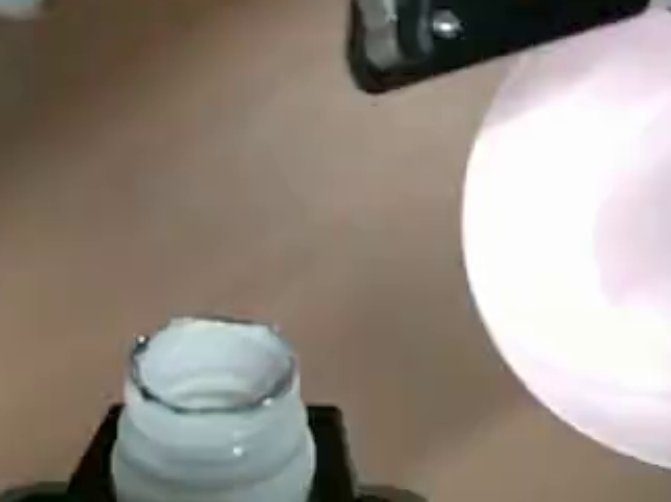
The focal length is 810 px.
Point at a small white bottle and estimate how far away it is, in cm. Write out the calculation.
Location: (213, 448)
Edges: (117, 495), (307, 495)
Span in pixels = 307 − 117 = 190 px
Real span ≈ 2.8 cm
Distance = focal length × real span / span in pixels = 810 × 2.8 / 190 = 11.9 cm
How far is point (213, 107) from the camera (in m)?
0.562
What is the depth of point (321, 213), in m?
0.486
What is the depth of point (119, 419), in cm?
12.7
